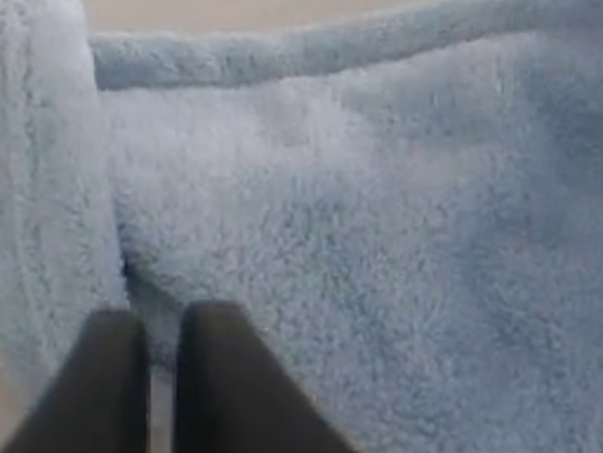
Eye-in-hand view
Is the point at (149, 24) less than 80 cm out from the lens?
yes
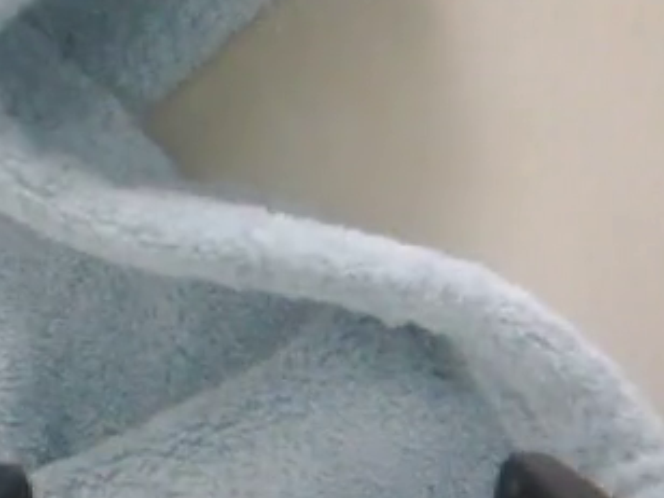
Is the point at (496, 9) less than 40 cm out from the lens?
yes
